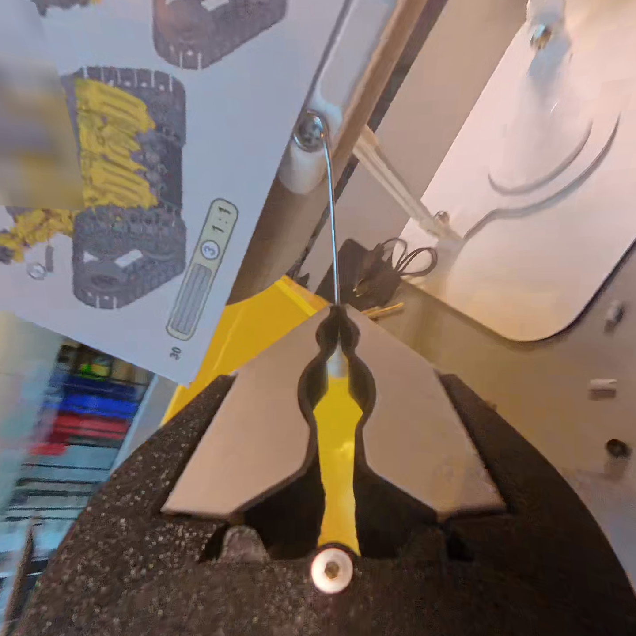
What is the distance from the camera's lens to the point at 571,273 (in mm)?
188

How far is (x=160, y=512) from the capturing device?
0.207 ft

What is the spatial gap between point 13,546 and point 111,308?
655.2 centimetres

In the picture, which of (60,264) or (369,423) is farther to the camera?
(60,264)

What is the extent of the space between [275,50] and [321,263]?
0.316 m

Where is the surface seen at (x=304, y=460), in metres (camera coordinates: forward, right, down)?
(0.071, -0.003, 0.030)

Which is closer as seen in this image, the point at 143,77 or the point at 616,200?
the point at 143,77

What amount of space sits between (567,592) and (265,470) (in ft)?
0.176

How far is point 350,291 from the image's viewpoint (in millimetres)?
358

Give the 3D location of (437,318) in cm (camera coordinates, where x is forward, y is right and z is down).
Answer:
(25.6, 9.0, 0.2)

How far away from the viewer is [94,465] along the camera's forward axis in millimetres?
4564

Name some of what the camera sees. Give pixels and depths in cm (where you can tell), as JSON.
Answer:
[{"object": "thin wire page holder", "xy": [331, 215]}, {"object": "white book stand", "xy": [562, 196], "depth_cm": 20.7}]

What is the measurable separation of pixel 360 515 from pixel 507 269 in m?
0.190

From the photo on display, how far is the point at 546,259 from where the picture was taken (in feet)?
0.661

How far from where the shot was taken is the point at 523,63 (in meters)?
0.263

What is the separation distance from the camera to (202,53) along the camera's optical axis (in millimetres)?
115

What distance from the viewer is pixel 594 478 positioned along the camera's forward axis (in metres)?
0.150
